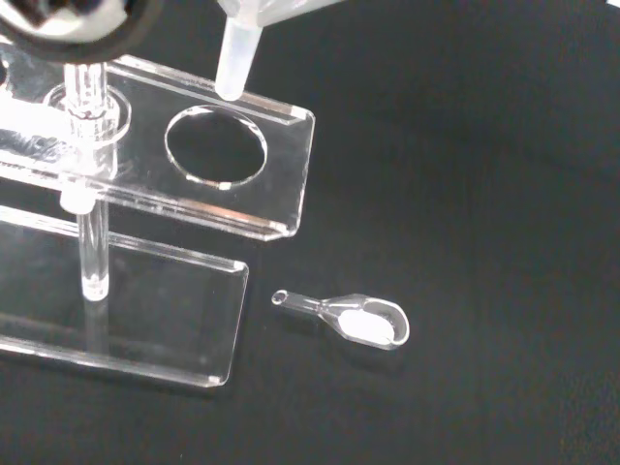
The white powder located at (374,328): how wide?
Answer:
About 0.8 inches.
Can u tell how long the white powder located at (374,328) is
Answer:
About 1.7 inches.
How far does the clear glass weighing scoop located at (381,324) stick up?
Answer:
About 0.7 inches.
